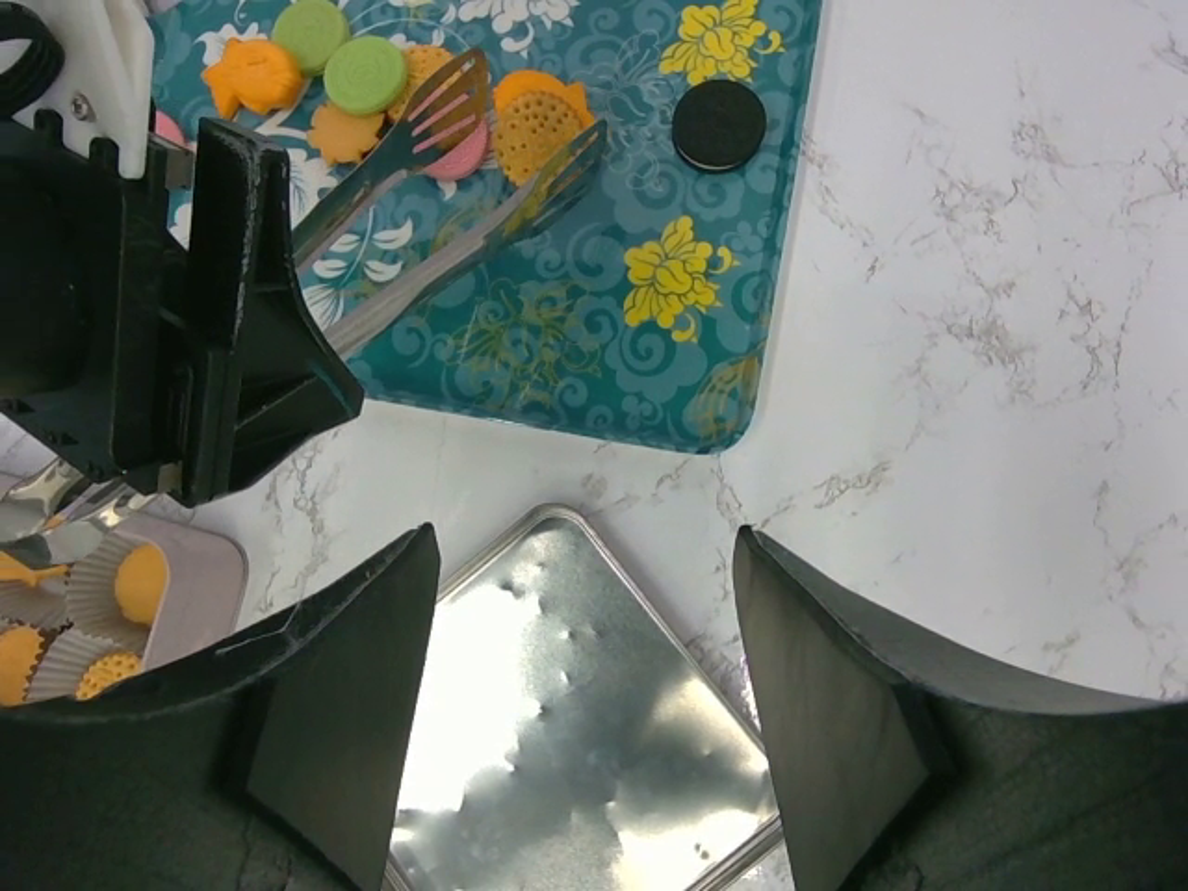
Set the gripper width for the round orange cookie located at x=539, y=125: how wide is it?
0.043 metres
Say the depth of the round orange cookie located at x=539, y=125.
0.358 metres
Give me the depth of the tray located at x=533, y=342.
0.368 metres
Between the round orange cookie located at x=539, y=125 and the tray located at x=533, y=342, what's the distance?
0.107 metres
